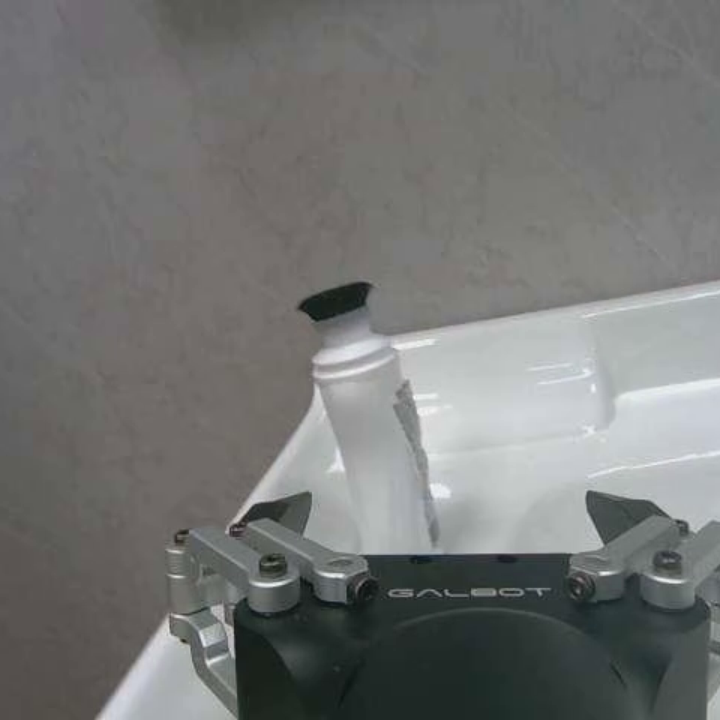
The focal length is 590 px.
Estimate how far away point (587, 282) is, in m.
0.440
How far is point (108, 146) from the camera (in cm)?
44.1
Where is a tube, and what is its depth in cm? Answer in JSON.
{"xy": [374, 435], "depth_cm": 25.8}
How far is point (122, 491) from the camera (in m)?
0.549
